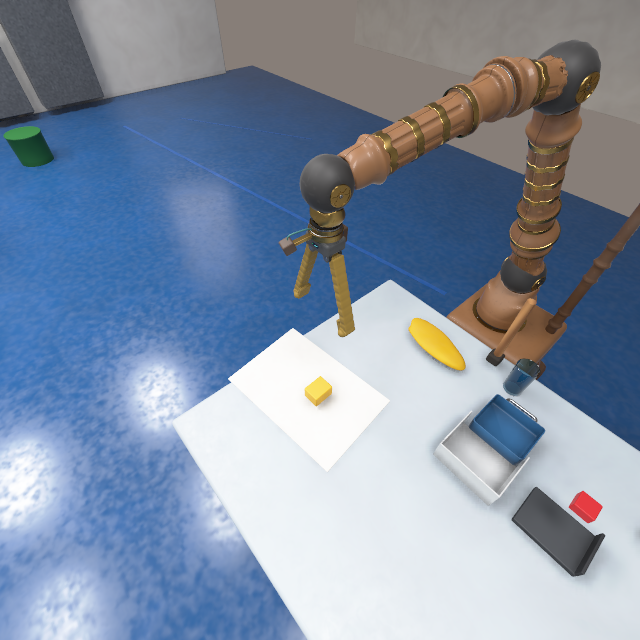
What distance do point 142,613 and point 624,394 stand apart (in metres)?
2.602

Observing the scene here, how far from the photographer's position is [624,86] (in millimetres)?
4617

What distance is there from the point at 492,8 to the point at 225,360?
6.503 m

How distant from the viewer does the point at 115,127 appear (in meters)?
4.411

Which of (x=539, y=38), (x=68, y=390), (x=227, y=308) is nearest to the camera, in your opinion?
(x=68, y=390)

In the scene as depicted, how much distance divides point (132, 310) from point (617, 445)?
2.571 metres

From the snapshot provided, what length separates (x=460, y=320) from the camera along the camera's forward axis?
4.781 feet

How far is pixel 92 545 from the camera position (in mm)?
1531

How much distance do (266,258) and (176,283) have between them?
686 mm

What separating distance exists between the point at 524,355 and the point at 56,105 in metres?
5.933

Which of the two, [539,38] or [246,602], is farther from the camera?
[539,38]

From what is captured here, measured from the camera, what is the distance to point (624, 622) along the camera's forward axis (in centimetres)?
79.2

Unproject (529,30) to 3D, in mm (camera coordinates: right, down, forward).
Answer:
(2951, -4078, 5069)

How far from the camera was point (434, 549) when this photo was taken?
2.881 feet

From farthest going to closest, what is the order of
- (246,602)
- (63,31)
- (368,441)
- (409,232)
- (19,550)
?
(63,31) → (409,232) → (19,550) → (246,602) → (368,441)

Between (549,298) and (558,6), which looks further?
(558,6)

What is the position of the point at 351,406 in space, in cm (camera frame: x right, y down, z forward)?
(9.8, 27.0, 112.4)

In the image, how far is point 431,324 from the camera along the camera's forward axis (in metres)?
1.329

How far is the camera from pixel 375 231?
10.017 feet

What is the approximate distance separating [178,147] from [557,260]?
13.021 feet

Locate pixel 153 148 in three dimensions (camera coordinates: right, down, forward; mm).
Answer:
(-1871, -1927, 4043)

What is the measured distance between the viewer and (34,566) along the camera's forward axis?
148.0cm

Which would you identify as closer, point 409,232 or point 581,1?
point 409,232
